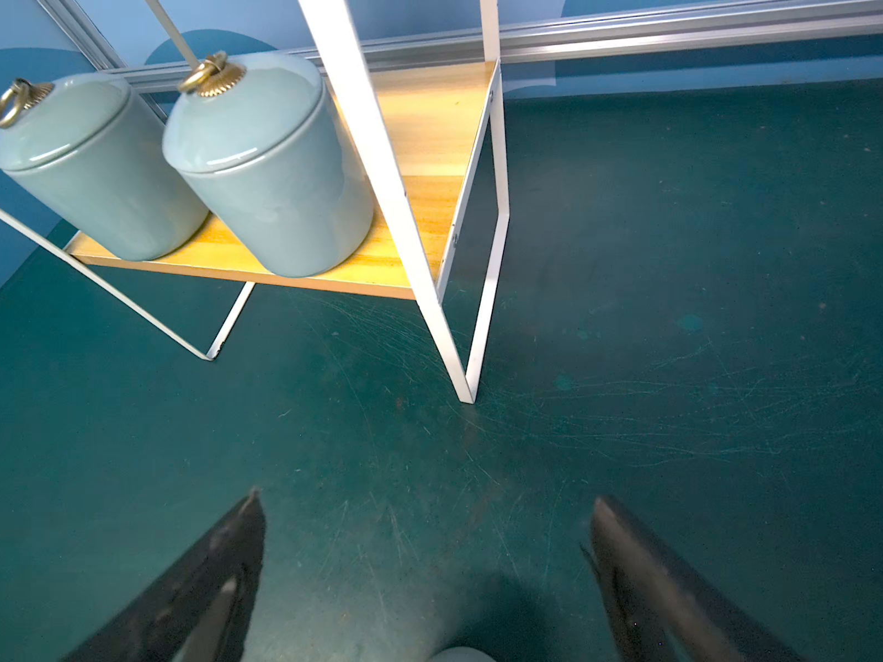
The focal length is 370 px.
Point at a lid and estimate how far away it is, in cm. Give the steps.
Pixel: (47, 125)
Edge pixels: (57, 79), (64, 153)
Span in the image = √((64 - 57)² + (153 - 79)²) = 74 px
True span ≈ 4.1 cm
Depth = focal length · true span / span in the image = 370 · 4.1 / 74 = 20.5 cm
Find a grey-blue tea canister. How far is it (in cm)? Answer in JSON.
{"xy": [256, 143], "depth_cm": 15.3}
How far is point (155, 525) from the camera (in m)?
0.33
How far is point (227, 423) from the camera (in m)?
0.37
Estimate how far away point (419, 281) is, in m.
0.18
